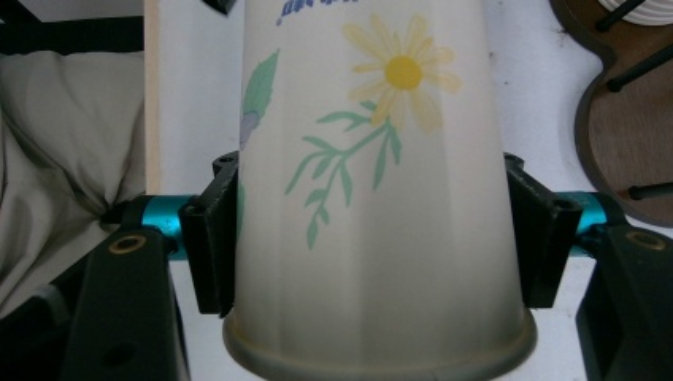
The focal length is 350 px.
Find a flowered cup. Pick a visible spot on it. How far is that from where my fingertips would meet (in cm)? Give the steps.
Where the fingertips would meet: pixel (363, 210), depth ≈ 11.2 cm
Flowered cup: pixel (380, 294), depth ≈ 5.2 cm
Forward = object depth - fingertip depth = 5.2 - 11.2 = -6.0 cm
Right of the fingertips ≈ -0.2 cm
Down from the fingertips ≈ 0.9 cm
Distance = sqrt(forward^2 + right^2 + down^2) = sqrt((-6.0)^2 + (-0.2)^2 + 0.9^2) = 6.1 cm
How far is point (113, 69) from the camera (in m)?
0.366
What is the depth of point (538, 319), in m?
0.193
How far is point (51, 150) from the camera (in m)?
0.352
